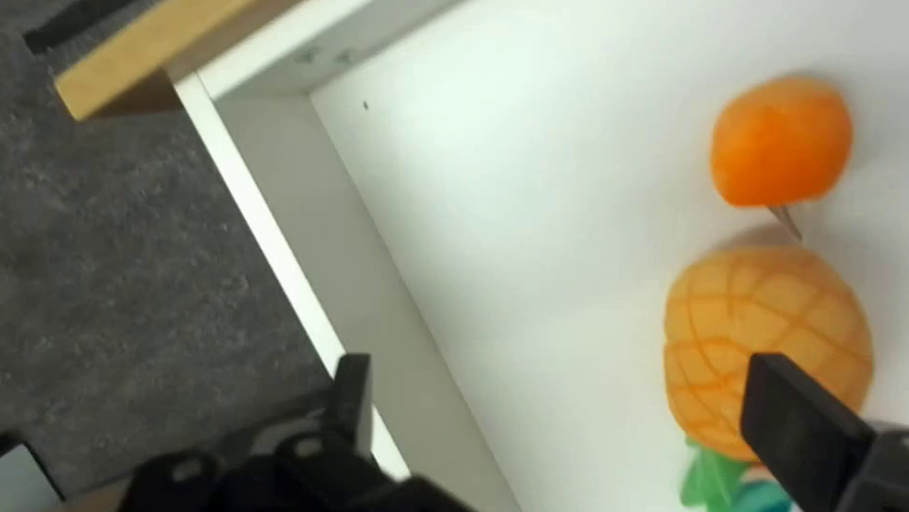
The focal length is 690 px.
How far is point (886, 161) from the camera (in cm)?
30.2
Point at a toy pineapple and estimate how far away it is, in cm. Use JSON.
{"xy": [744, 315], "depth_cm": 28.4}
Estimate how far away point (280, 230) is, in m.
0.300
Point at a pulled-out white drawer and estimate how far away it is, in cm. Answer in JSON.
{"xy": [268, 220], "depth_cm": 29.9}
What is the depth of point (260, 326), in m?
1.317
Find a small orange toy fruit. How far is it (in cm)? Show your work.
Position in the image: (782, 141)
Edge pixels: (781, 77), (781, 208)
Span in pixels = 208 - 77 = 131 px
Physical span ≈ 5.4 cm
Distance from the camera = focal length * physical span / span in pixels = 690 * 5.4 / 131 = 28.4 cm
